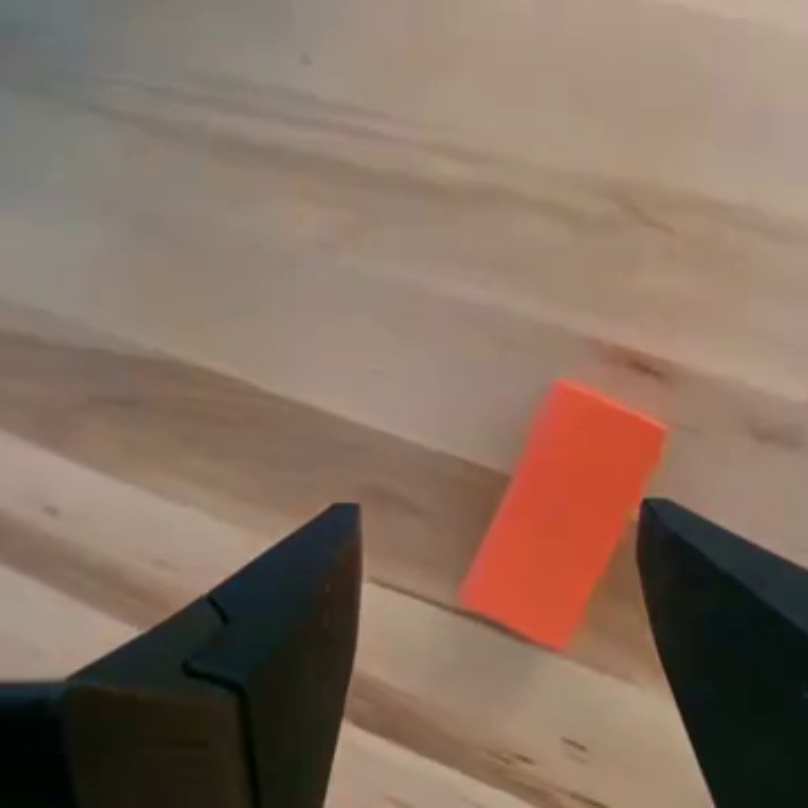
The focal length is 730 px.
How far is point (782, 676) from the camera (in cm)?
6.9
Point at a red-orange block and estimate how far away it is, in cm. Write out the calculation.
Location: (595, 445)
Edges: (510, 627), (613, 402)
Apparent size = sqrt((613 - 510)**2 + (627 - 402)**2) = 247 px
Real size ~ 6.0 cm
Distance = focal length * real size / apparent size = 730 * 6.0 / 247 = 17.7 cm
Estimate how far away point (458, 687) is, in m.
0.213
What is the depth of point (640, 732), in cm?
20.1
